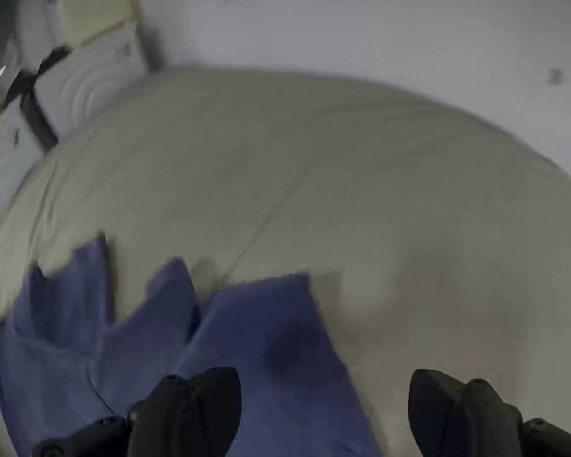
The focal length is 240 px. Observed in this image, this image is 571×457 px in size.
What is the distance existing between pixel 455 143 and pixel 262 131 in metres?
0.289

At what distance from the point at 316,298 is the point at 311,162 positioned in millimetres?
162

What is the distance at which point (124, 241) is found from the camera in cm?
22.6

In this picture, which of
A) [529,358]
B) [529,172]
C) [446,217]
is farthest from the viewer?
[529,172]

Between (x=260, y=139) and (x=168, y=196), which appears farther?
(x=260, y=139)

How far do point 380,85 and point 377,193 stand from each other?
1.306 feet

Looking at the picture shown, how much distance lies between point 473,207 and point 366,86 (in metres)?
0.382

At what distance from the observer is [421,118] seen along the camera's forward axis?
34.9 cm

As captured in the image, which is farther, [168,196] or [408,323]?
[168,196]

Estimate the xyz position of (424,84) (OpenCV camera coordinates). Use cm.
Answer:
(31.5, -36.9, 46.1)

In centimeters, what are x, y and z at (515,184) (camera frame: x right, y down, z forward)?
(32.0, -8.0, 23.4)

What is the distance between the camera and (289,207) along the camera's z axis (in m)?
0.226

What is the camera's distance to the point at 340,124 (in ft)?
1.079

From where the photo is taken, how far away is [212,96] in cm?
47.1

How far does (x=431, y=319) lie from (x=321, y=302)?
0.083m

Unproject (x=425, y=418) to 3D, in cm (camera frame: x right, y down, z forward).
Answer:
(5.2, 7.3, 6.1)

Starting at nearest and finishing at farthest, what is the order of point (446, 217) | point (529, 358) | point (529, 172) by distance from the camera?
point (529, 358)
point (446, 217)
point (529, 172)

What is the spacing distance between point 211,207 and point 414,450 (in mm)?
263

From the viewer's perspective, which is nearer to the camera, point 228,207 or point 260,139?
point 228,207

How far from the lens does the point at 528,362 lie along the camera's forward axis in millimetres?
99

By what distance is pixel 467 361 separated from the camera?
116 mm

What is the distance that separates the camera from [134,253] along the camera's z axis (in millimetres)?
214

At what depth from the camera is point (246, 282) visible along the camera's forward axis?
0.586ft
